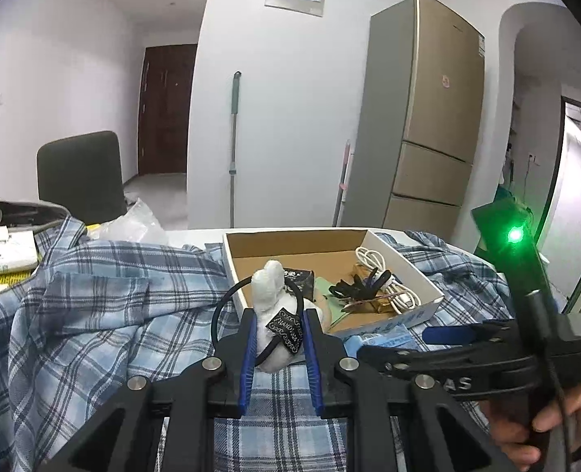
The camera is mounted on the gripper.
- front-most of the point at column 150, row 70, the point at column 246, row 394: point at column 246, row 394
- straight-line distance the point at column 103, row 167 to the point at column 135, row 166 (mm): 3231
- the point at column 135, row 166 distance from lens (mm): 3301
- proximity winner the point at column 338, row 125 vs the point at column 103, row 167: point at column 103, row 167
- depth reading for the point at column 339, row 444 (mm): 137
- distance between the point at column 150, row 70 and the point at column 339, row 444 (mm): 4370
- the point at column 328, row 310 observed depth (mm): 243
